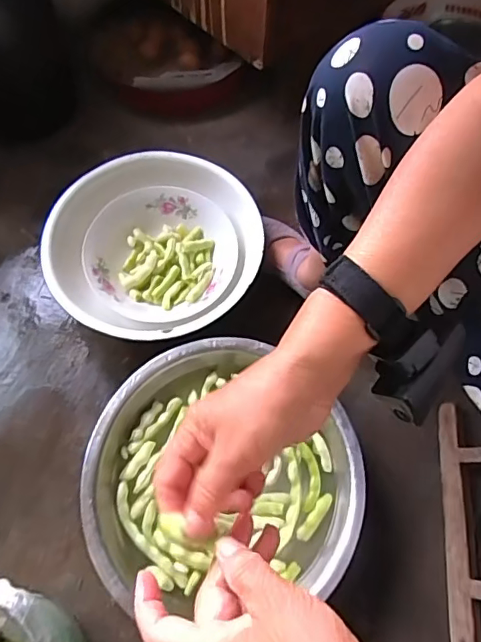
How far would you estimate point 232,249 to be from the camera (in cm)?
73.8

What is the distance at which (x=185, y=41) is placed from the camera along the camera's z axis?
925mm

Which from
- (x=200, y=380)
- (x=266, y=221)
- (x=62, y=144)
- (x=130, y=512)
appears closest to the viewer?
(x=130, y=512)

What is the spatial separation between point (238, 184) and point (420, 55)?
43.7 centimetres

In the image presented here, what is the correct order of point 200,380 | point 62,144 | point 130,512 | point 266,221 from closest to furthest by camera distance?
point 130,512 < point 200,380 < point 266,221 < point 62,144

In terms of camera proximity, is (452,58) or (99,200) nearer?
(452,58)

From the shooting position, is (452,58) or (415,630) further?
(415,630)

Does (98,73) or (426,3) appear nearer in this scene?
(98,73)

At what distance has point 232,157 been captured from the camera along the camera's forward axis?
906 mm

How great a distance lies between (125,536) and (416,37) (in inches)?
22.62

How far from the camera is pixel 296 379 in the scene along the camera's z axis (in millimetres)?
304

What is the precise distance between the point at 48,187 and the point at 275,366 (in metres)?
0.700

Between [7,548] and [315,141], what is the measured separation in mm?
577

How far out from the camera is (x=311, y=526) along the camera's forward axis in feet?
2.019

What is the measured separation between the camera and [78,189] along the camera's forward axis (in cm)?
72.9

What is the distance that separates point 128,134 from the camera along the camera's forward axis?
2.927ft

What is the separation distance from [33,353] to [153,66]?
581mm

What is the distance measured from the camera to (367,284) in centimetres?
30.4

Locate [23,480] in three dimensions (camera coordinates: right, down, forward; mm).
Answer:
(-267, 189, 684)

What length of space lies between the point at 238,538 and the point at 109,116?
2.542 ft

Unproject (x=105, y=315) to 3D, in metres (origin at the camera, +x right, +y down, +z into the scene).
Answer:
(-0.176, -0.014, 0.684)

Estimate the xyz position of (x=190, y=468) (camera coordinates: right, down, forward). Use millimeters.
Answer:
(-29, 85, 329)

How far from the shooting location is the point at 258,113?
91.7 centimetres
